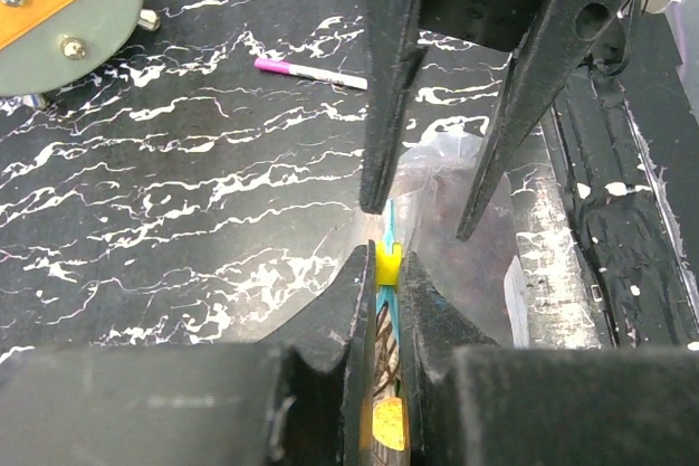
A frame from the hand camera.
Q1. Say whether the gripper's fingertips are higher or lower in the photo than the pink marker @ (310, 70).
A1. lower

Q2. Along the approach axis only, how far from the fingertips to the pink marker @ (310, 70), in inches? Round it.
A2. 14

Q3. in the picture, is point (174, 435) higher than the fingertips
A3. no

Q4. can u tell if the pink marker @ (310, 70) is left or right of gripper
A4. left

